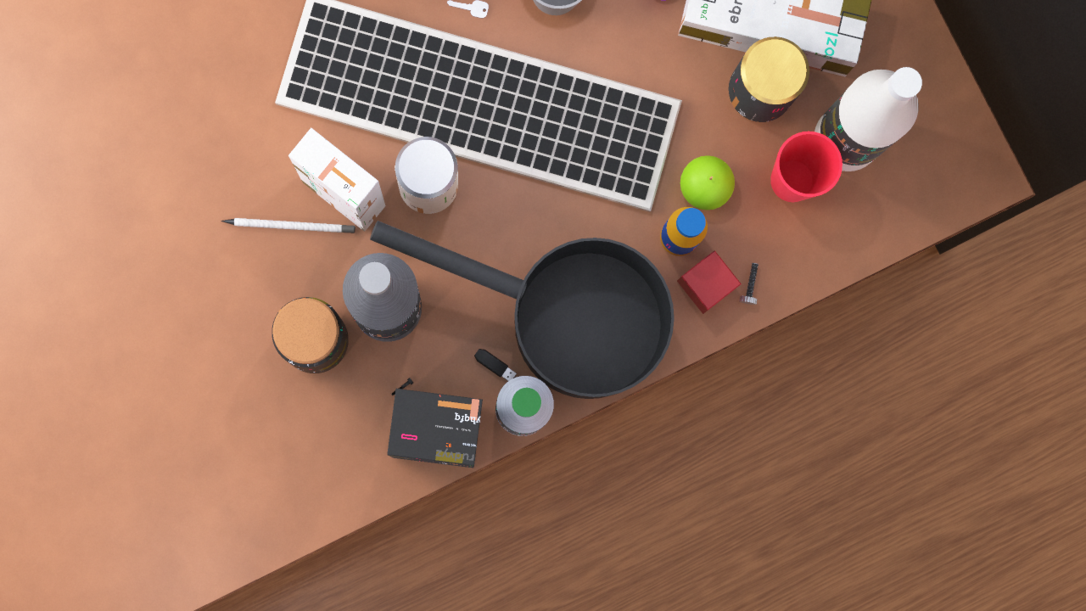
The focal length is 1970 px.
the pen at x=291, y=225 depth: 2.2 m
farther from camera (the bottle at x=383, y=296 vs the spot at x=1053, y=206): The spot at x=1053, y=206
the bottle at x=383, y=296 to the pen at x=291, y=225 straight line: 0.3 m
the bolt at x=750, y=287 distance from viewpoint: 2.2 m
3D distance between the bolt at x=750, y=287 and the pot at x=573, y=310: 0.2 m
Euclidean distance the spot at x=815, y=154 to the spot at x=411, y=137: 0.4 m
